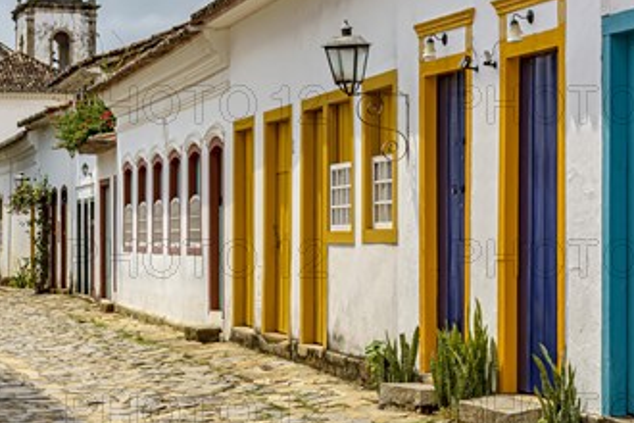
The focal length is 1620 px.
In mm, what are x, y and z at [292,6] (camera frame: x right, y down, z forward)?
(-244, -2084, 16427)

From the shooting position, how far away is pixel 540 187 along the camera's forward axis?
10.7 meters

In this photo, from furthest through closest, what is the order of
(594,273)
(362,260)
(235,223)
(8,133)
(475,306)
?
(8,133), (235,223), (362,260), (475,306), (594,273)

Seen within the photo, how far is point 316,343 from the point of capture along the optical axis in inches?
619

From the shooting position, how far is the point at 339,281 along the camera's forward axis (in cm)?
1471

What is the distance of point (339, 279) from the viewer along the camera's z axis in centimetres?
1472

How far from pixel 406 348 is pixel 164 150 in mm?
11435

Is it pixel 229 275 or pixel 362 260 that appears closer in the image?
pixel 362 260

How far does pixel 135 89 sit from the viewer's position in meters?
25.2

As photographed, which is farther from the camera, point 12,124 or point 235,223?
point 12,124

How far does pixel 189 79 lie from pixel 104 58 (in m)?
13.8

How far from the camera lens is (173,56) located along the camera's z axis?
21.6 meters

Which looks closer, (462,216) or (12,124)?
(462,216)

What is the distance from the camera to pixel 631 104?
373 inches

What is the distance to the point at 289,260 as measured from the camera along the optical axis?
16.6 m

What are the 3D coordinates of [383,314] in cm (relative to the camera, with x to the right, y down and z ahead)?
(55, 85, 1351)

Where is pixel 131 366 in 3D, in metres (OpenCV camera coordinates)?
(-1.89, 1.58, 16.50)

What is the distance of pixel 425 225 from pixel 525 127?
5.84 feet

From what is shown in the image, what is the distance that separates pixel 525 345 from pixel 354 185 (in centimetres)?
369

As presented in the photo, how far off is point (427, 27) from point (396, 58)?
0.79m

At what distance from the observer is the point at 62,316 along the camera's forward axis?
84.0 ft

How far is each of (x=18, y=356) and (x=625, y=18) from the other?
1017 centimetres

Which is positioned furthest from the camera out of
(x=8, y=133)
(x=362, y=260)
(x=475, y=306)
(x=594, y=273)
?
(x=8, y=133)
